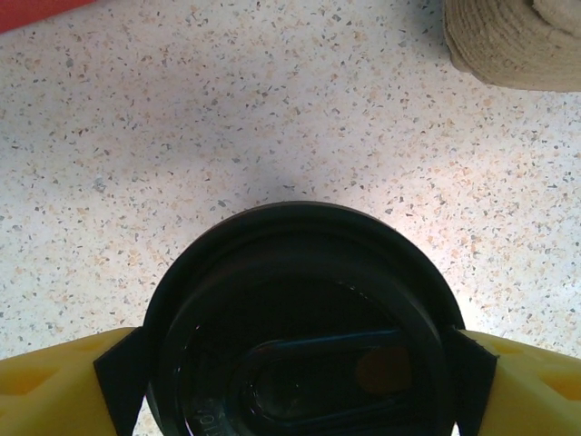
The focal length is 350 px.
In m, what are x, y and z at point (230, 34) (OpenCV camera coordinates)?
(-0.034, -0.104, 0.199)

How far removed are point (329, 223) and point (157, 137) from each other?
0.494 feet

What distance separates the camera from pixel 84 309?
21.1 centimetres

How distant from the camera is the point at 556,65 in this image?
5.05 inches

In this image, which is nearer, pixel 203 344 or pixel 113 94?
pixel 203 344

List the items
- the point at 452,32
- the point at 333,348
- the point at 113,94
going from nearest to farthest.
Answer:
the point at 333,348, the point at 452,32, the point at 113,94

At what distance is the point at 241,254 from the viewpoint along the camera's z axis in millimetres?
85

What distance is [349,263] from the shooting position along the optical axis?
7.9cm

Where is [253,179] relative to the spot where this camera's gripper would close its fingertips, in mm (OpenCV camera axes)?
(-23, -56, 112)

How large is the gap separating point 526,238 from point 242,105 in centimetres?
18.4

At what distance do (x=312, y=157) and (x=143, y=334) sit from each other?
140 millimetres

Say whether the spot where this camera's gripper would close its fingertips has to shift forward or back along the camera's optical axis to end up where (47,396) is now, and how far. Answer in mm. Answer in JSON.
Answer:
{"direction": "back", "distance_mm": 34}

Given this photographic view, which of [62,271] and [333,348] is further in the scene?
[62,271]

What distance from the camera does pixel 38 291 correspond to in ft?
0.690

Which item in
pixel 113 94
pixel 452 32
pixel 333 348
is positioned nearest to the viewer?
pixel 333 348

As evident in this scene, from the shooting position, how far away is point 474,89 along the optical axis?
0.201 metres

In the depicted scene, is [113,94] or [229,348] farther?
[113,94]

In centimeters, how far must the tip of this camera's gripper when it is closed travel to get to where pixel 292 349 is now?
1.1

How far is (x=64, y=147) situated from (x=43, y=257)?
0.219ft

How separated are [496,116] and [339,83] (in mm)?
93

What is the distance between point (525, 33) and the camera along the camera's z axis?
121 millimetres

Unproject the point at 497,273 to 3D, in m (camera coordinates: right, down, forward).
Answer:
(0.123, 0.034, 0.209)

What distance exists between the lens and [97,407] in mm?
70

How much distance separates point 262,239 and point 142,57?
0.545 ft

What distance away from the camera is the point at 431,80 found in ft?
0.657

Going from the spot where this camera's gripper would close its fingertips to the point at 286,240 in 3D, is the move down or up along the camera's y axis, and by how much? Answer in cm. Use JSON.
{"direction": "up", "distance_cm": 2.9}

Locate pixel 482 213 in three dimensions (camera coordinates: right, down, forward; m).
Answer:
(0.113, -0.003, 0.206)
